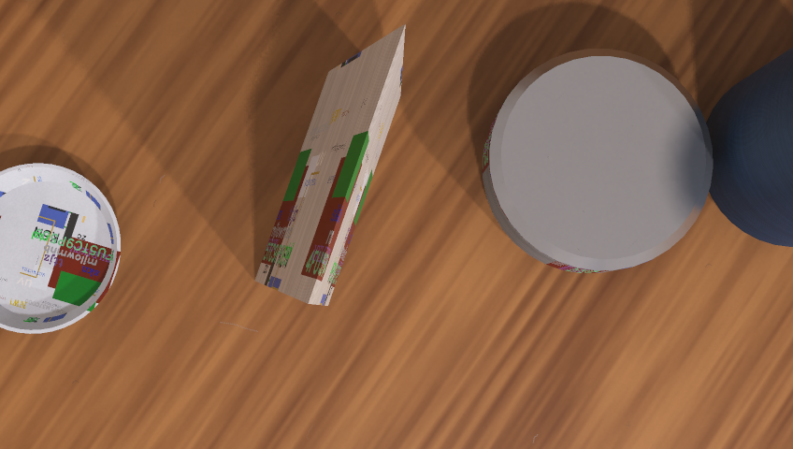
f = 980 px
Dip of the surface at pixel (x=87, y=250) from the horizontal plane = 0°
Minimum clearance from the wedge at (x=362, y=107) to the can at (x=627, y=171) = 39 millimeters
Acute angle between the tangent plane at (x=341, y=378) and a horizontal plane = 0°
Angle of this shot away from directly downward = 5°
